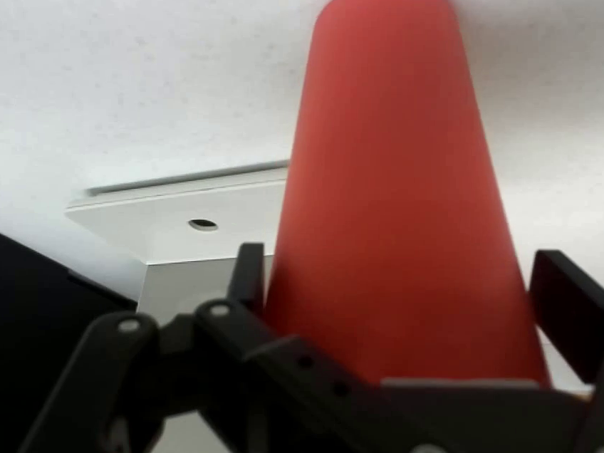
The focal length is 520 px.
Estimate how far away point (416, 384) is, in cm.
9.7
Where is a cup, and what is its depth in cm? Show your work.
Location: (396, 163)
Edge pixels: (279, 229), (493, 173)
Apparent size = sqrt((493 - 279)**2 + (229 - 173)**2) = 221 px
Real size ~ 6.7 cm
Depth = focal length * real size / apparent size = 520 * 6.7 / 221 = 15.8 cm
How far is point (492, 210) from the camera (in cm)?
14.9
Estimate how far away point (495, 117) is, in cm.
26.8
